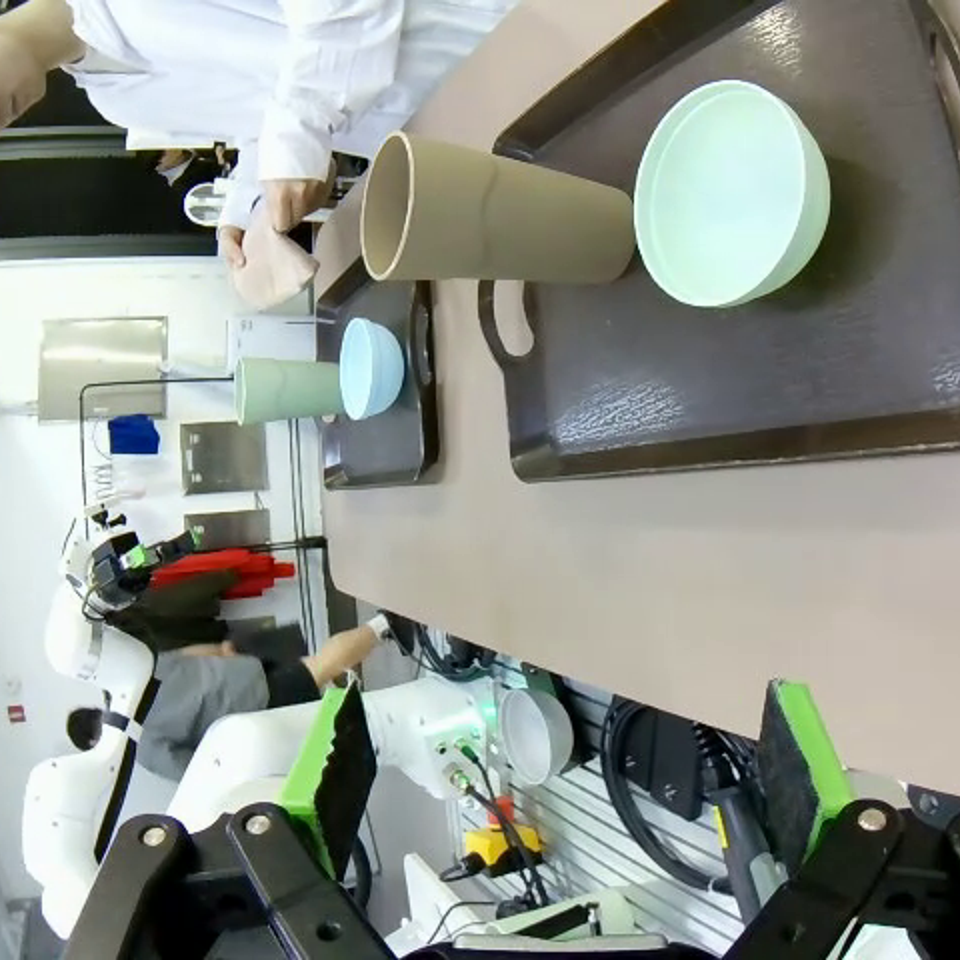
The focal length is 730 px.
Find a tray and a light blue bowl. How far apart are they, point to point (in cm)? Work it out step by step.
Tray: pixel (881, 355), depth ≈ 31.4 cm
Light blue bowl: pixel (371, 349), depth ≈ 75.6 cm
Gap in the image plane ≈ 35.9 cm
Depth gap = 75.6 − 31.4 = 44.2 cm
Distance = √(gap in the image plane² + depth gap²) = √(35.9² + 44.2²) = 56.9 cm
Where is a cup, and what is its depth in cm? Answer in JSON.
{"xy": [451, 211], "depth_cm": 36.7}
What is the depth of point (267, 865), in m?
0.085
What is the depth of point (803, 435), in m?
0.354
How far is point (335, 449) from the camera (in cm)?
106.0
